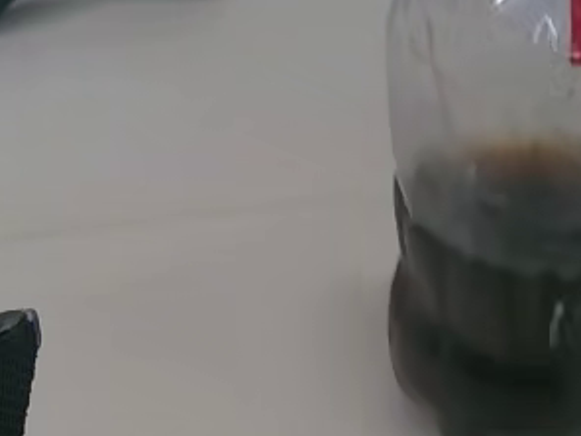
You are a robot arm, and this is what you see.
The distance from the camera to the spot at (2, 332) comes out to 8.3 centimetres.
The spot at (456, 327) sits 19.1 centimetres from the camera.
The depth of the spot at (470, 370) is 19.2 centimetres.
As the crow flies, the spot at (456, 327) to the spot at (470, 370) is 1.2 centimetres.
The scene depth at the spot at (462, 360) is 19.3 centimetres.
